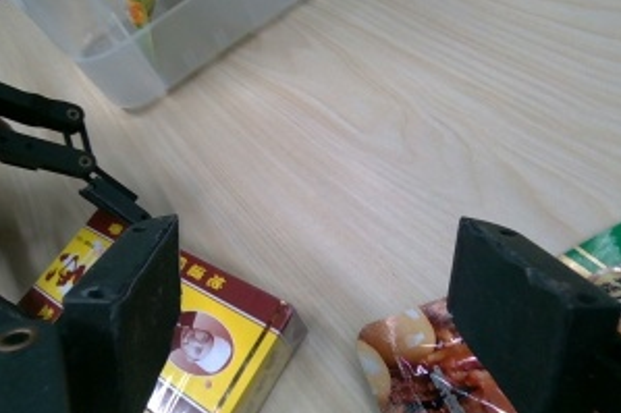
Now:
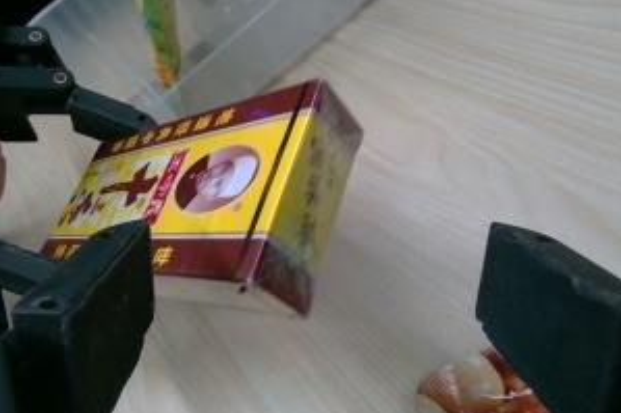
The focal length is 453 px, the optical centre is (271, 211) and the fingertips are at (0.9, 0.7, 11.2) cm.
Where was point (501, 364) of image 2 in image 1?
[436, 319]
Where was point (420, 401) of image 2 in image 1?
[359, 346]
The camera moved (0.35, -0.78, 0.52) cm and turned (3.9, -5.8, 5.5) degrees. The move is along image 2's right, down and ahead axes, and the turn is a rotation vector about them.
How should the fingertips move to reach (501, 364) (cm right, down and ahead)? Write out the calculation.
In image 1: (436, 319)
Lens distortion: small
With the camera's turn undone = (436, 319) rotated by (-3.9, 5.8, -5.5) degrees = (506, 338)
Shift in y = 338 - 364 = -26 px
Pixels from centre = 338 - 211 = 127 px
Depth = (focal length * move down - pixels from centre * move ahead) / shift = (453 * (-0.78) - 127 * 0.52) / (-26) = (-353.34 - 66.04) / (-26) = -419.38 / (-26) = 16.1 cm
Right of the camera = (x - centre x) * depth / focal length = (501 - 271) * 16.1 / 453 = 8.2 cm
Down from the camera = (y - centre y) * depth / focal length = (364 - 211) * 16.1 / 453 = 5.4 cm
From the fingertips = (right, down, depth) - fingertips = (8.2, 5.4, 16.1) - (0.9, 0.7, 11.2) = (7.3, 4.7, 4.9) cm
Would closing now pinch that exact spot? no
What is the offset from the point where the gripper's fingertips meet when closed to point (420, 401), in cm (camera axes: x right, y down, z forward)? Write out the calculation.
In image 1: (359, 346)
Lens distortion: small
With the camera's turn undone = (359, 346) rotated by (-3.9, 5.8, -5.5) degrees = (425, 373)
Shift in y = 373 - 401 = -28 px
Pixels from centre = 373 - 211 = 162 px
Depth = (focal length * move down - pixels from centre * move ahead) / shift = (453 * (-0.78) - 162 * 0.52) / (-28) = (-353.34 - 84.24) / (-28) = -437.58 / (-28) = 15.6 cm
Right of the camera = (x - centre x) * depth / focal length = (420 - 271) * 15.6 / 453 = 5.1 cm
Down from the camera = (y - centre y) * depth / focal length = (401 - 211) * 15.6 / 453 = 6.5 cm
From the fingertips = (right, down, depth) - fingertips = (5.1, 6.5, 15.6) - (0.9, 0.7, 11.2) = (4.2, 5.8, 4.4) cm
Would closing now pinch that exact spot? no
